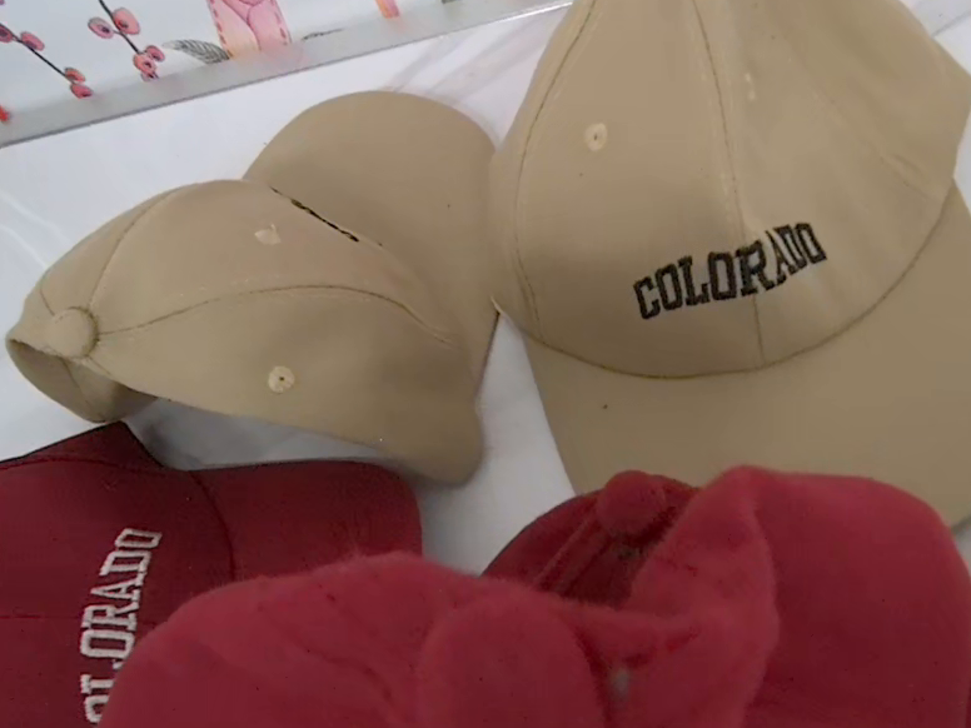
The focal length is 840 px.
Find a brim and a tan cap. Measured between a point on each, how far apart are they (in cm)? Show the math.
Brim: pixel (897, 400), depth: about 29.4 cm
Tan cap: pixel (747, 287), depth: about 28.1 cm
Difference across the image: about 6.6 cm
Depth difference = 29.4 - 28.1 = 1.3 cm
Total distance = sqrt(difference across the image^2 + depth difference^2) = sqrt(6.6^2 + 1.3^2) = 6.7 cm
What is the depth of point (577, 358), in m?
0.336
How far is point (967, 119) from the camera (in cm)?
32.4
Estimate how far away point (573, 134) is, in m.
0.283
